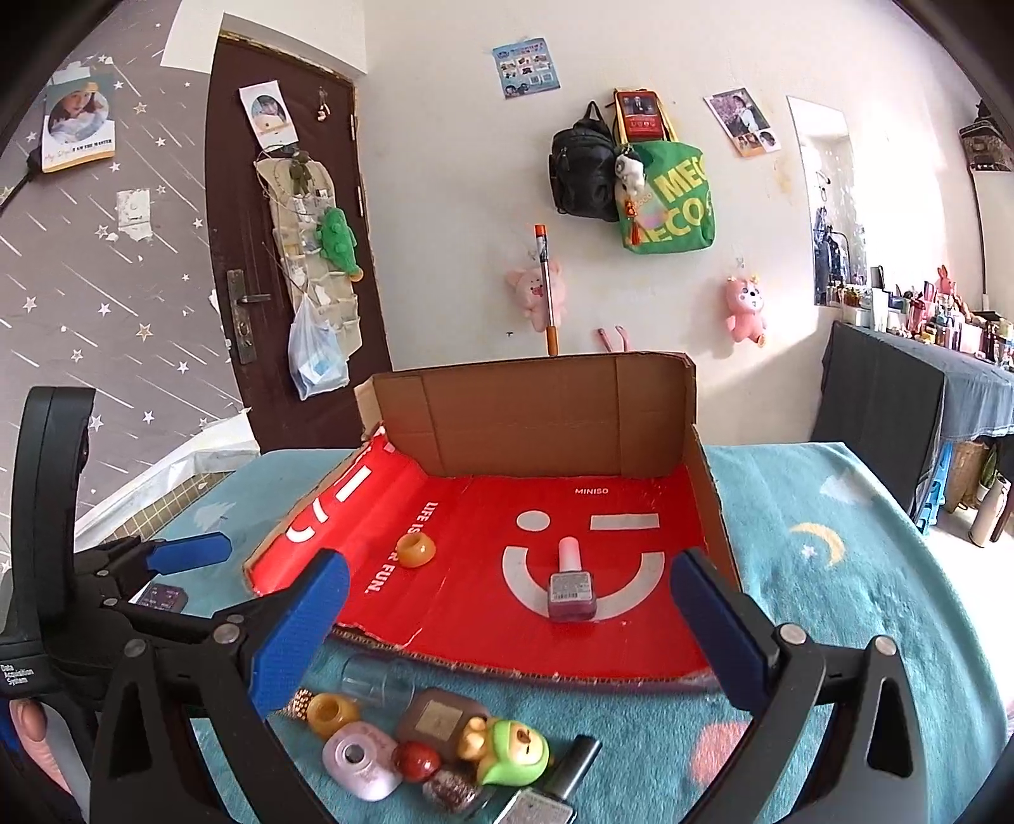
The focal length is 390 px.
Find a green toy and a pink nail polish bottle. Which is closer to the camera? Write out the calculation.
Green toy: pixel (336, 236), depth ~ 103.8 cm
Pink nail polish bottle: pixel (571, 593), depth ~ 25.6 cm
Compare the depths: 25.6 < 103.8
Answer: pink nail polish bottle
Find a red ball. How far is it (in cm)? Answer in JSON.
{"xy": [413, 759], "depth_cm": 14.5}
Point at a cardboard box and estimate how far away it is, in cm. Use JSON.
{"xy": [610, 421], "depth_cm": 39.0}
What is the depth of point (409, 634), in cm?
25.9
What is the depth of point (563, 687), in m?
0.20
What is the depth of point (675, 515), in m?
0.34
